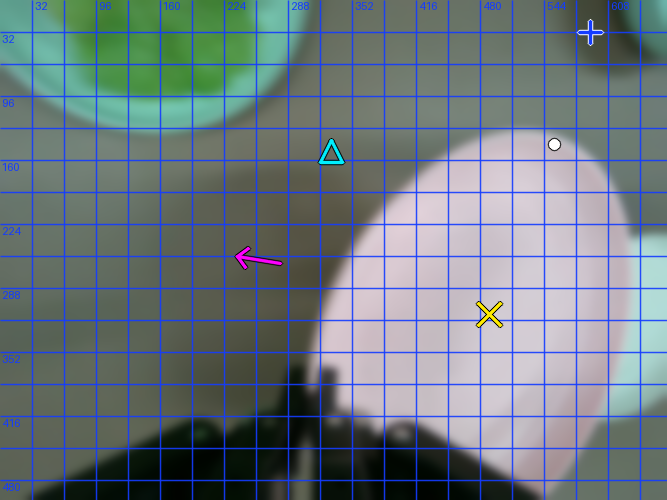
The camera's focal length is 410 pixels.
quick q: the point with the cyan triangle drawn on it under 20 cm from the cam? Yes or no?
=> no
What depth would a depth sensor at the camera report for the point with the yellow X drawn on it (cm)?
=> 19.7
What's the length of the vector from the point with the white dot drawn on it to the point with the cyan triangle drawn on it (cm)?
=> 18.4
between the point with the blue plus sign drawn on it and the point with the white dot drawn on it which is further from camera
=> point with the blue plus sign drawn on it
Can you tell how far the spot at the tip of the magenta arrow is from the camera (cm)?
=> 31.4
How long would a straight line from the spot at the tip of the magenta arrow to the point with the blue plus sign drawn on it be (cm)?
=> 35.0
